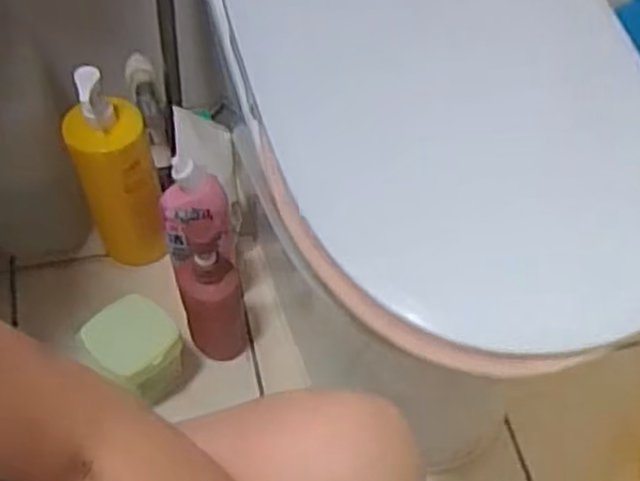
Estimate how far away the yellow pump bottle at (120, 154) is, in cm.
93.1
